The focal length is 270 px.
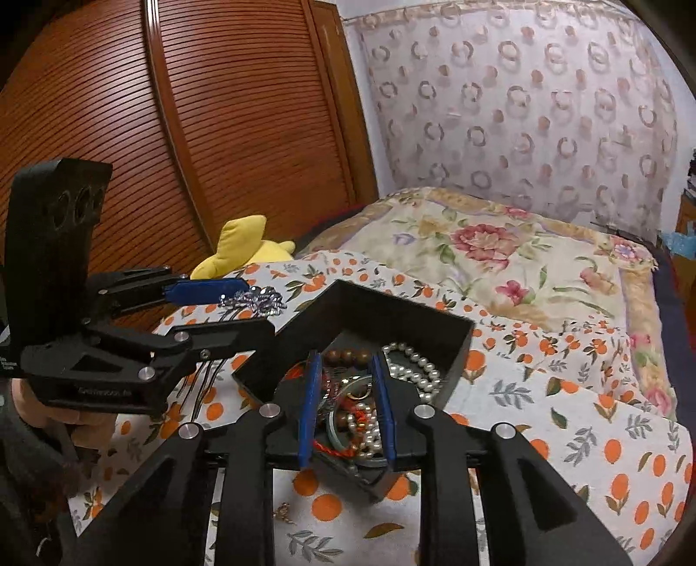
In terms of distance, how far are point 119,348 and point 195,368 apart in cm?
4.0

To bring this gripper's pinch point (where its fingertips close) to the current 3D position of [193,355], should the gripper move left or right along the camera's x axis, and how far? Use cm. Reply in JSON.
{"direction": "left", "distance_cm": 7.0}

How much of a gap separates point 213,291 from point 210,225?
0.737 metres

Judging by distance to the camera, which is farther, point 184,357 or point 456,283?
point 456,283

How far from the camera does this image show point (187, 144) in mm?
621

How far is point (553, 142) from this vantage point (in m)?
1.093

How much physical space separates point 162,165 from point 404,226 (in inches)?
35.22

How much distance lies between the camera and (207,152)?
2.242 feet

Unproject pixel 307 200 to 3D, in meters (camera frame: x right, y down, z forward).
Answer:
(-0.164, -0.391, 1.062)

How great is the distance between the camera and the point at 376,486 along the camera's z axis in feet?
0.350

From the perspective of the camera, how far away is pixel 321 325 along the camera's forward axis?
0.239 meters

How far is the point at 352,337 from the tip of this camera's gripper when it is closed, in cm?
12.9

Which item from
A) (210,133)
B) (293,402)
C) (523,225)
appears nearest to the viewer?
(293,402)

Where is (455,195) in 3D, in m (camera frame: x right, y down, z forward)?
(0.521, -0.472, 1.154)

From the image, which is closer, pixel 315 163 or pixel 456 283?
pixel 456 283

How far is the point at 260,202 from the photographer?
0.901 m

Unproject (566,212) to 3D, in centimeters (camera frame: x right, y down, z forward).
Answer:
(147.8, -54.8, 129.1)

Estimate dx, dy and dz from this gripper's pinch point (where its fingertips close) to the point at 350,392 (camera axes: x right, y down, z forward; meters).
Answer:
(0.002, 0.036, 0.060)

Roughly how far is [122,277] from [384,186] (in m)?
2.307

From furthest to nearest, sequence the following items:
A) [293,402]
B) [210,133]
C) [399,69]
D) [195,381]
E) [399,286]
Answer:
[399,69] > [210,133] > [399,286] > [195,381] > [293,402]

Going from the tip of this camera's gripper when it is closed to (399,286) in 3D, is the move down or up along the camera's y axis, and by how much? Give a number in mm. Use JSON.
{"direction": "up", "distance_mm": 55}

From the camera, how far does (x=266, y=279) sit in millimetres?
390

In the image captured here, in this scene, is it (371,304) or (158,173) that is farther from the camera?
(158,173)

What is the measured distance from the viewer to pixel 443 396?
0.154 m

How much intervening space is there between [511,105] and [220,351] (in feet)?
6.339

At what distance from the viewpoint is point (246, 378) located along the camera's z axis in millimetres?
185

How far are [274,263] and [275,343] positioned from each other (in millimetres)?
310
